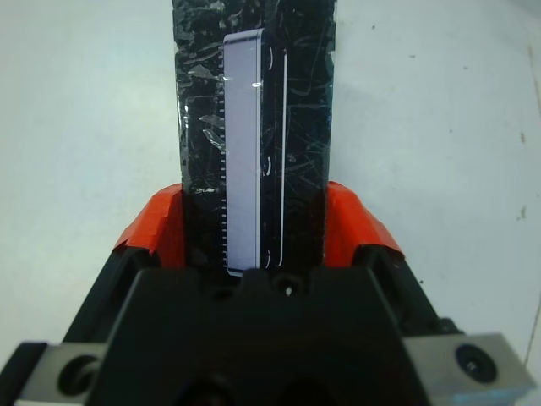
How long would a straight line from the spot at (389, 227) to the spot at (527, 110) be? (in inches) 5.4
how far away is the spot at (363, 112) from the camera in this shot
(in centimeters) 16.0
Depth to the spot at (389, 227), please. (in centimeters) 14.7
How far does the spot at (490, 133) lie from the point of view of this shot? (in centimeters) 16.2
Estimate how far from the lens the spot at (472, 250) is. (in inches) 5.8
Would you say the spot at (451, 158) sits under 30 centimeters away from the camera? yes
